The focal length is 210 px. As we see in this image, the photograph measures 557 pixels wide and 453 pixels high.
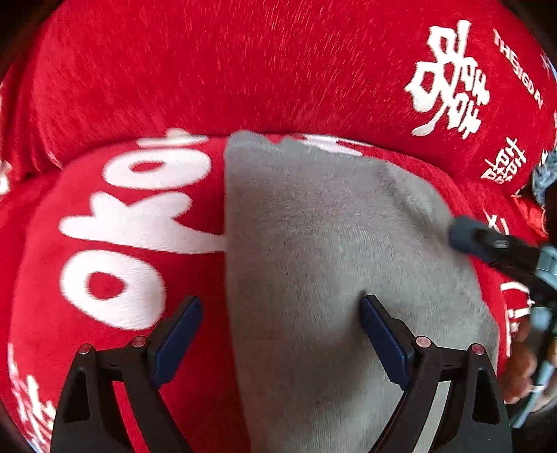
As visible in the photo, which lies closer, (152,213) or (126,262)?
(126,262)

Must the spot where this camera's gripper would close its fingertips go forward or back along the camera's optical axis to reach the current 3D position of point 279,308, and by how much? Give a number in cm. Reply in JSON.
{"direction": "back", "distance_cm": 1.9}

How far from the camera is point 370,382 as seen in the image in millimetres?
91

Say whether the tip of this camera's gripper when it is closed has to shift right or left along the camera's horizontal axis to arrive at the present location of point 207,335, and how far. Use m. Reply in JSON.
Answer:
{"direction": "left", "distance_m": 0.047}

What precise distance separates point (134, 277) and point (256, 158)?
0.459 ft

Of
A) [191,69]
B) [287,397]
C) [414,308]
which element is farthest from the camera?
[191,69]

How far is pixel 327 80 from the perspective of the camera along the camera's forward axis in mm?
167

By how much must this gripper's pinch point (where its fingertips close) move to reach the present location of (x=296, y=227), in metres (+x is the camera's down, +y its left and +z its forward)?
(-0.042, -0.010, 0.003)

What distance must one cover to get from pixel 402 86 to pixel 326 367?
26.8 cm

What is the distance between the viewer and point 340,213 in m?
0.145

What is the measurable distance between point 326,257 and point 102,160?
0.291 metres

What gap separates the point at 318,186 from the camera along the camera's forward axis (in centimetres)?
15.9

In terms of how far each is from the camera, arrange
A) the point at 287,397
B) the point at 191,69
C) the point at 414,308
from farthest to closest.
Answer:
1. the point at 191,69
2. the point at 414,308
3. the point at 287,397

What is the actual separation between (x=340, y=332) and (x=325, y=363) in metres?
0.019

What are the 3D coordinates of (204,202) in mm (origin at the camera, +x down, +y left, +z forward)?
(-31, 67, 181)

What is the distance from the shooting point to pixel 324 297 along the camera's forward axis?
11.3cm

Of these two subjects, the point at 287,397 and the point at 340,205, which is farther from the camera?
the point at 340,205

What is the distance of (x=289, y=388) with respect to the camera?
0.090 metres

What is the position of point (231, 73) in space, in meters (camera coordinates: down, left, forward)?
(-0.152, 0.046, 0.153)

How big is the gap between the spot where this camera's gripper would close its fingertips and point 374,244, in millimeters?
70

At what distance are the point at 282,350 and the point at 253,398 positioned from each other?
31 millimetres

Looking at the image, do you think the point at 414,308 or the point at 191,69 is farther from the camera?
the point at 191,69

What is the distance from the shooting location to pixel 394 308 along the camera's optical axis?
0.115m

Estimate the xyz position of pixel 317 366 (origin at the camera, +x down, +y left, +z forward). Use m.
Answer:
(0.066, -0.019, 0.096)

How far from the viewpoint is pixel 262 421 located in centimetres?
8.2

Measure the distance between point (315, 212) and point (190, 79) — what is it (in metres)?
0.173

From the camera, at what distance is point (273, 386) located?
91mm
